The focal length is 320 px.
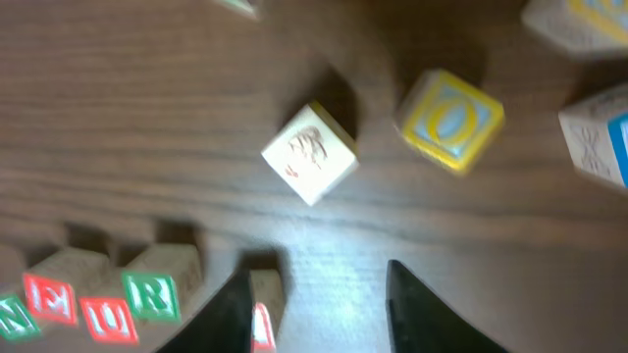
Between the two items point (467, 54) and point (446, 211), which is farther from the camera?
point (446, 211)

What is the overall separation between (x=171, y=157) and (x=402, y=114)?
0.415ft

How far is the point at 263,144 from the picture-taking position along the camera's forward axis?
17.0cm

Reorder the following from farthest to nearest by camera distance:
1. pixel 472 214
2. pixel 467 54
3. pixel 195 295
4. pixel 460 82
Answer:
pixel 195 295
pixel 472 214
pixel 467 54
pixel 460 82

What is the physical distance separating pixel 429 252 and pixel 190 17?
6.87 inches

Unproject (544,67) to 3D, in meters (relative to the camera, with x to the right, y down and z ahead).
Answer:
(0.105, -0.048, 0.141)

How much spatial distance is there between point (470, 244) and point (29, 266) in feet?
0.934

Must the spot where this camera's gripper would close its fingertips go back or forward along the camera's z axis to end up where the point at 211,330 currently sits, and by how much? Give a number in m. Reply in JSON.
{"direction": "back", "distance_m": 0.033}

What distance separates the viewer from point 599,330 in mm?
176

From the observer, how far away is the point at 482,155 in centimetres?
15.7

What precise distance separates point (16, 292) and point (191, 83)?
0.543 ft

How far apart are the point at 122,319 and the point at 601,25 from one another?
258 millimetres

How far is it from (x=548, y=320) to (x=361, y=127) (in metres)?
0.152

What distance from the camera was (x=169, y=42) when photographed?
16.0 centimetres

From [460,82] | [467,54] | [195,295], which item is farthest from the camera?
[195,295]

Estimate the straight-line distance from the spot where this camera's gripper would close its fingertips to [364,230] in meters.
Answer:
0.087

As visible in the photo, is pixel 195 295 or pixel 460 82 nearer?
pixel 460 82

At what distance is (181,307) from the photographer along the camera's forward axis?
6.89 inches

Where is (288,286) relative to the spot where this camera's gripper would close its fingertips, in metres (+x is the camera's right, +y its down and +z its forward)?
(-0.013, 0.034, 0.100)

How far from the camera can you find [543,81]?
0.470 ft

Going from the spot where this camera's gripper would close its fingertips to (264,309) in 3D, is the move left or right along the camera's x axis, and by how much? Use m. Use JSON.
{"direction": "left", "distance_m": 0.024}

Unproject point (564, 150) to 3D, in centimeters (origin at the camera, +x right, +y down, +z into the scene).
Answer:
(12.1, -1.2, 15.1)

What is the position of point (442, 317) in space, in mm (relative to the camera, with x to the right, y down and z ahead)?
(26, 28, 62)

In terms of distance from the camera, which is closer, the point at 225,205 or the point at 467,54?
the point at 467,54

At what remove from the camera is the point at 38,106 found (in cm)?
18.0

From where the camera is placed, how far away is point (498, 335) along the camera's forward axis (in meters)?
0.185

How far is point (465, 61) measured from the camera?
0.476ft
